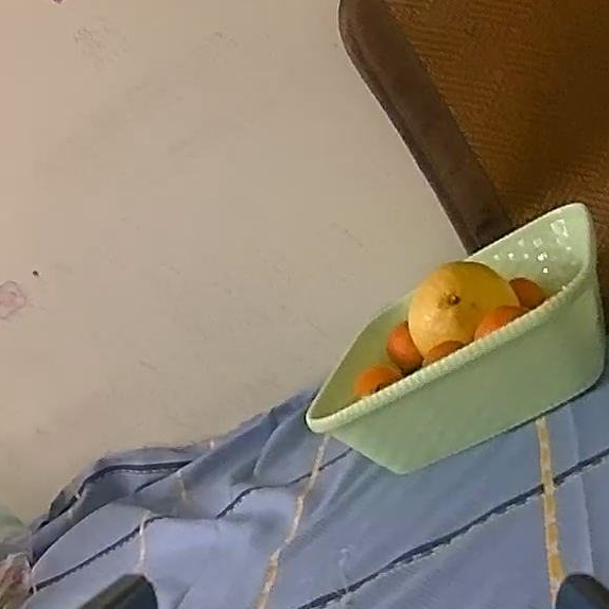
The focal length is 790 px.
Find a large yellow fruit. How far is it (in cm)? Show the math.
Pixel: (445, 311)
Opposite edges: (412, 338), (495, 271)
Size in pixels = sqrt((495 - 412)^2 + (338 - 271)^2) = 107 px
Physical size ≈ 6.1 cm
Depth = focal length * physical size / size in pixels = 790 * 6.1 / 107 = 45.0 cm
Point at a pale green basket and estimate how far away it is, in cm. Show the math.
Pixel: (544, 359)
Opposite edges: (325, 434), (597, 284)
Size in pixels = sqrt((597 - 325)^2 + (434 - 284)^2) = 311 px
Physical size ≈ 15.5 cm
Depth = focal length * physical size / size in pixels = 790 * 15.5 / 311 = 39.4 cm
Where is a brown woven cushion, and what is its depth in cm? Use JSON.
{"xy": [569, 33], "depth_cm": 47.6}
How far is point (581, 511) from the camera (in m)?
0.298
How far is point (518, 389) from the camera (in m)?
0.375
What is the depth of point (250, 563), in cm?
43.4
